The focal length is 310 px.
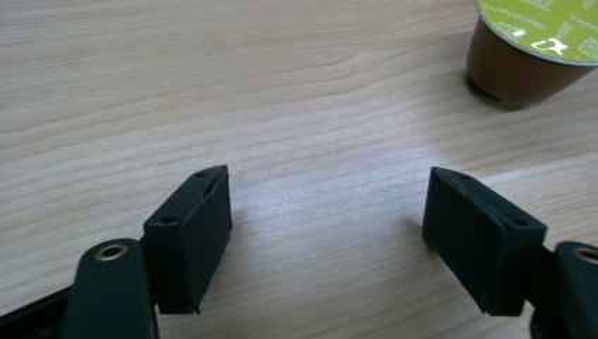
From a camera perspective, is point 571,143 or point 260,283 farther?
point 571,143

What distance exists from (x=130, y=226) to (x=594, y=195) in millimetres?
171

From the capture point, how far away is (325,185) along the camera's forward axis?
0.116m

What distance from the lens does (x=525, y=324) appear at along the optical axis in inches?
3.35

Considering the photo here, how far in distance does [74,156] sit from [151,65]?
0.055m

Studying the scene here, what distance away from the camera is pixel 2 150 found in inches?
4.86

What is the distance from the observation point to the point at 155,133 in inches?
5.01

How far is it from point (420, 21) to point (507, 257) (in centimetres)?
14.4

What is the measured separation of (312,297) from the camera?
0.097 metres

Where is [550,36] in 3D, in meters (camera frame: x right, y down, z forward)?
(0.085, -0.045, 0.103)

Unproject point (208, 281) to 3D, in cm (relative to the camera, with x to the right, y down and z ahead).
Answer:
(-2.2, 2.7, 7.4)

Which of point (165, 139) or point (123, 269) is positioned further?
point (165, 139)

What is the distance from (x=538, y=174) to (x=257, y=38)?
0.456 feet

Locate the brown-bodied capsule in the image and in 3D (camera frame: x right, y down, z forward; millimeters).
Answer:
(536, 48), at (79, -40, 101)

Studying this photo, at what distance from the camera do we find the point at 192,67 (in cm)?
14.6

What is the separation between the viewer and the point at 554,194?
0.376 feet

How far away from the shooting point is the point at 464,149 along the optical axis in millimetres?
124

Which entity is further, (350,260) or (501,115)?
(501,115)
